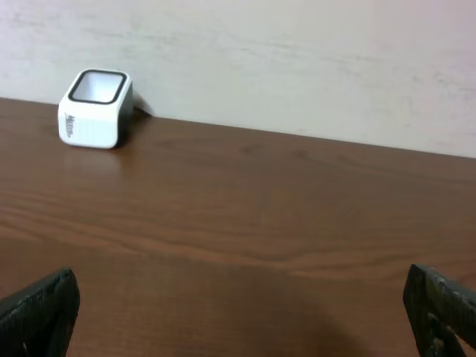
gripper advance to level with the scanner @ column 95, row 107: 38 centimetres.
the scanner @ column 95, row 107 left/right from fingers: Left by 20 centimetres.
